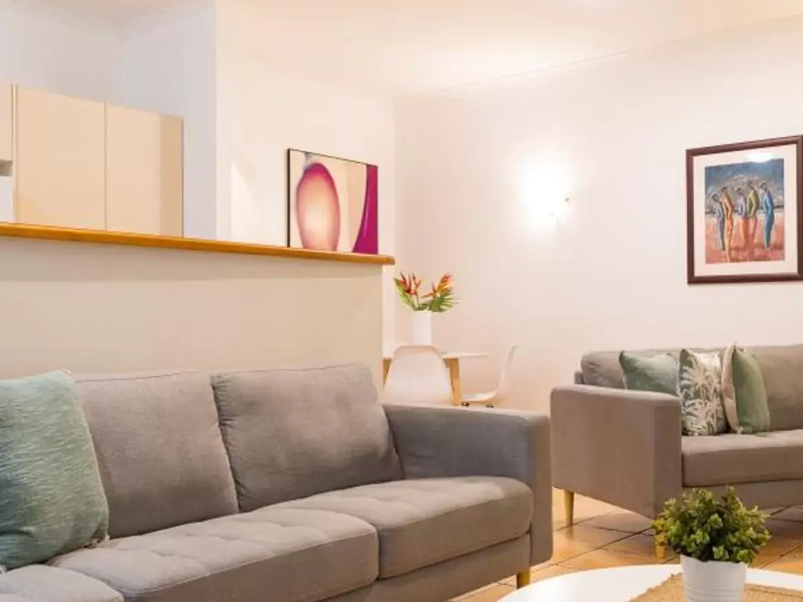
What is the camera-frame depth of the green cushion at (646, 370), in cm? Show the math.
Edge pixels: (619, 364), (681, 364)
Actual size across the view ~ 27.8 cm
Size in pixels = 681 - 619 = 62 px
Focal length ~ 930 px
Depth = focal length * actual size / size in pixels = 930 * 27.8 / 62 = 417.0 cm
